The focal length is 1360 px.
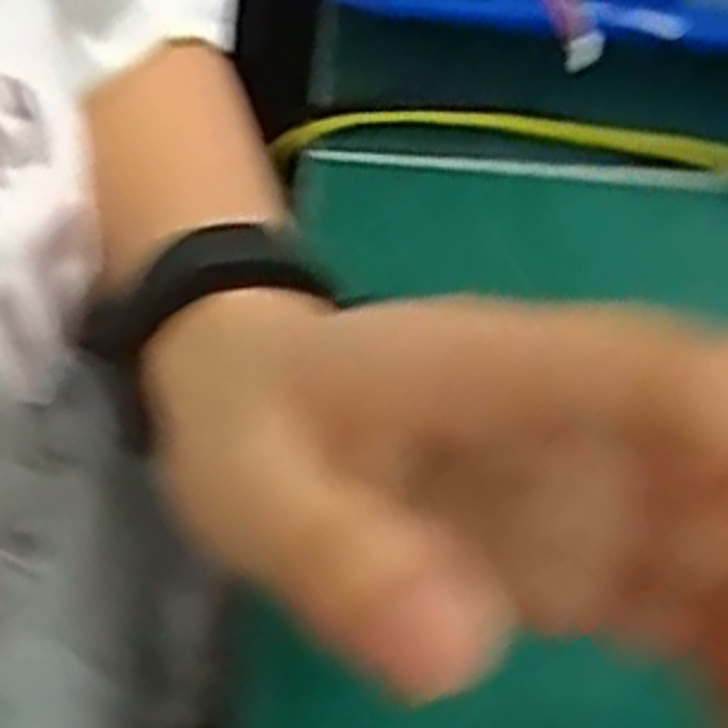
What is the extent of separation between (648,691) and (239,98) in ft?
1.099

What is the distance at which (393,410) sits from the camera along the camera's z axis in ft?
0.704

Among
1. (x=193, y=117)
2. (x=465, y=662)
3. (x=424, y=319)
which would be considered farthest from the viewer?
(x=193, y=117)

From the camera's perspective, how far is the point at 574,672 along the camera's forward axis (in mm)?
619

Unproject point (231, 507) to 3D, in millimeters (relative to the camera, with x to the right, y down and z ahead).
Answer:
(-22, 24, 229)

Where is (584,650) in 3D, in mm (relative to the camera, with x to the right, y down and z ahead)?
(98, 129, 614)

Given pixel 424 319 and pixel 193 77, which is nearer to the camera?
pixel 424 319

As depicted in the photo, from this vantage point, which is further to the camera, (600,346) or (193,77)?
(193,77)

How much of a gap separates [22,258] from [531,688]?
0.413m

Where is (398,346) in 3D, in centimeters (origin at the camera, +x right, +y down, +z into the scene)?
(0.5, -0.3, 22.2)

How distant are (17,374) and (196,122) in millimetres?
124

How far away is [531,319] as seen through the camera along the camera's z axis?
203 mm

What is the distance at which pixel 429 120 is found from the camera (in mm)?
445

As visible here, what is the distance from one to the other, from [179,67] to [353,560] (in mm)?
229

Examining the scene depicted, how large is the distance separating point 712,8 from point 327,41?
126 millimetres

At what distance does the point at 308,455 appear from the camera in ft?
0.701

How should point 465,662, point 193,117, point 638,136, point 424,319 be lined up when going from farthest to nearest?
point 638,136, point 193,117, point 424,319, point 465,662

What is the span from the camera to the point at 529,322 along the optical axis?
20.3cm

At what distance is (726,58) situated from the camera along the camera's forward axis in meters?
0.452

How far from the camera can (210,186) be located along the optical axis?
37.9cm

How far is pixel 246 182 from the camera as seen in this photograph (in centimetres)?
38.8

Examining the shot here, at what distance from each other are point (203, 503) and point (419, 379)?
0.164 ft
